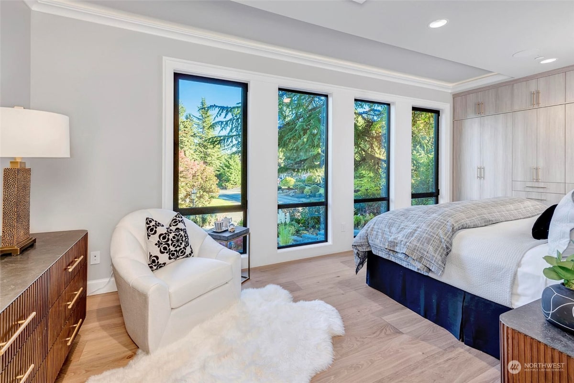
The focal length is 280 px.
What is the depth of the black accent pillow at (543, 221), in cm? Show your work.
Edge pixels: (550, 206), (540, 239)
Physical size ≈ 22.8 cm
Size in pixels = √((550 - 540)² + (239 - 206)²) = 34 px
Distance from the camera = focal length · physical size / size in pixels = 280 · 22.8 / 34 = 187.8 cm
